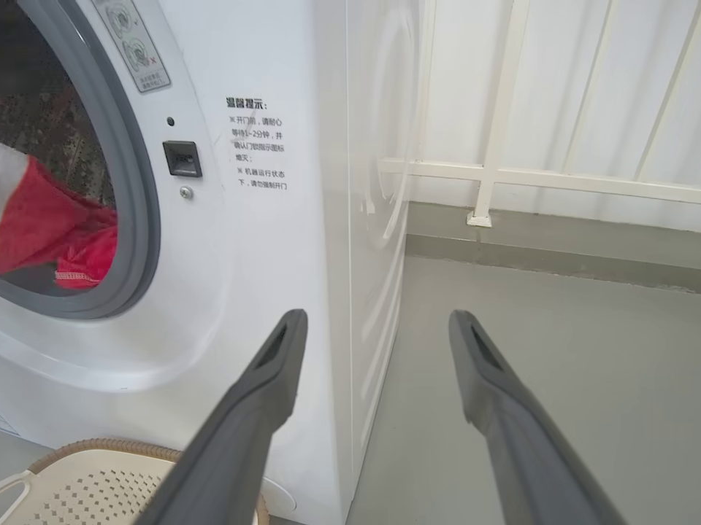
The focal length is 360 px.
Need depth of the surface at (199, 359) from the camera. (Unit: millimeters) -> Roughly 311 millimeters.
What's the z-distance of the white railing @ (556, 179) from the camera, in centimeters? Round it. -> Estimated at 104 centimeters.
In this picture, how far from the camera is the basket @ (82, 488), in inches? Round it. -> Maybe 17 inches.
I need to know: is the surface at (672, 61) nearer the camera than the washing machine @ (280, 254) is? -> Nope.
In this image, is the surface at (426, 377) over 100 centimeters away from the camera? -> Nope.
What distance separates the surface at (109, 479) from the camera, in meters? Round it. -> It's 0.44 meters away.
